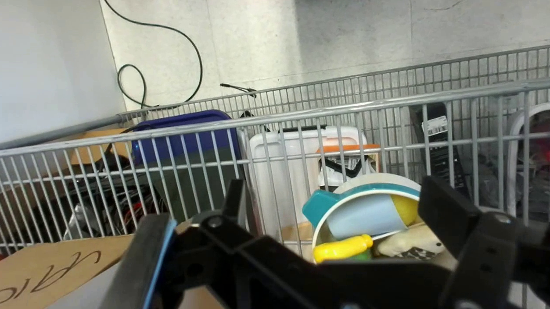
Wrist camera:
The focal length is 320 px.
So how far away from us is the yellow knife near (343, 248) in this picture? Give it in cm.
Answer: approximately 29.6 centimetres
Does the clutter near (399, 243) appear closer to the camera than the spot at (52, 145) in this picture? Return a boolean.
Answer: true
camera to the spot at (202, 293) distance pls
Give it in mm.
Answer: approximately 376 millimetres
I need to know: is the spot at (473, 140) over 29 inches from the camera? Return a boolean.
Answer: false
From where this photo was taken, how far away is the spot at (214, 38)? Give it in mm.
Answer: approximately 1097 millimetres
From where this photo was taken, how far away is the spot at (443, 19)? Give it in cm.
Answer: approximately 89.7 centimetres
